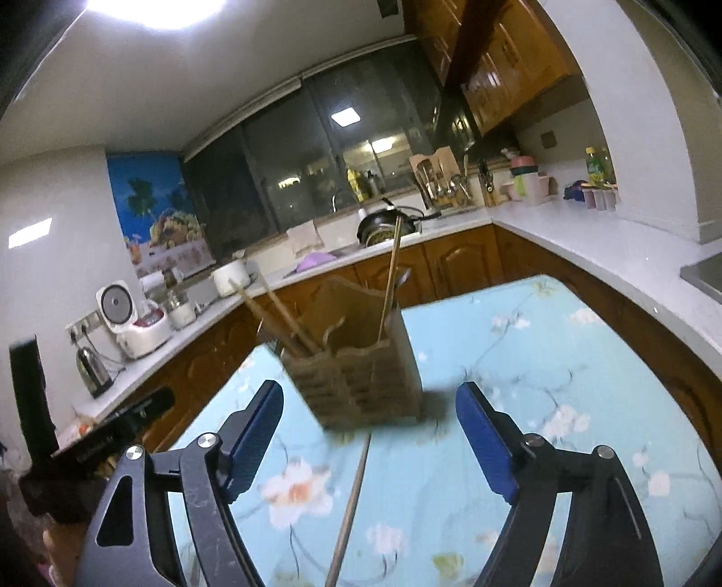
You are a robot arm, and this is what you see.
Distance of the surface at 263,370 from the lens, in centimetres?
~60.7 cm

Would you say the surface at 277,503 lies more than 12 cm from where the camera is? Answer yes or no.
Yes

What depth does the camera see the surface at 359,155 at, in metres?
~1.786 m

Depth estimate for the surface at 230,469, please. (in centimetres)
~6.6 cm

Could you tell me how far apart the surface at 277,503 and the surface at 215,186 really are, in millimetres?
~2554 mm

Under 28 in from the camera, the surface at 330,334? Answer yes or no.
Yes

